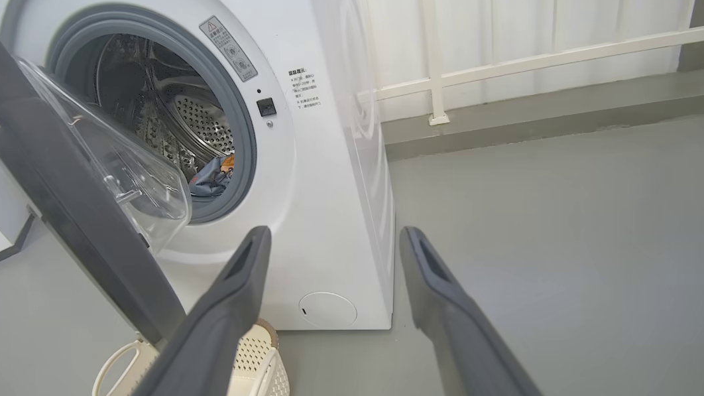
The range from the camera to the spot at (x=687, y=285) is 55.6 centimeters.
Between the spot at (x=385, y=50) and the spot at (x=219, y=128), the one lying at greater depth is the spot at (x=385, y=50).
The white rail near (x=565, y=54) is at a depth of 106.2 centimeters.
For the spot at (x=362, y=140) versus the spot at (x=411, y=41), closer to the camera is the spot at (x=362, y=140).
Seen from the camera, the spot at (x=482, y=223) lies at a depth of 82.1 centimeters.
The z-distance from the camera to the spot at (x=661, y=54) is 109.2 centimeters.
